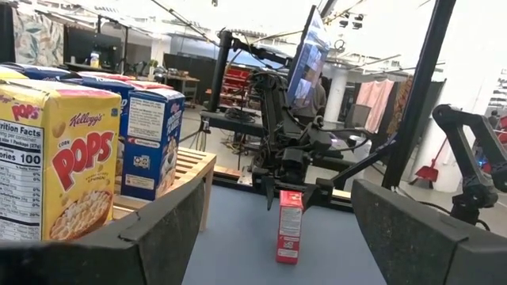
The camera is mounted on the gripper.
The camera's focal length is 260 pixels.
Q1. I need to know which is nearer the camera, the yellow cereal box at (59, 115) or the red box at (291, 203). Tell me briefly.
A1. Should be the yellow cereal box.

Q2. I need the length of the red box at (291, 203). Tell me briefly.
A2. 13.4 centimetres, roughly.

Q3. I'm about to grab the red box at (291, 203). How wide is it? Tell me briefly.
A3. About 3.8 centimetres across.

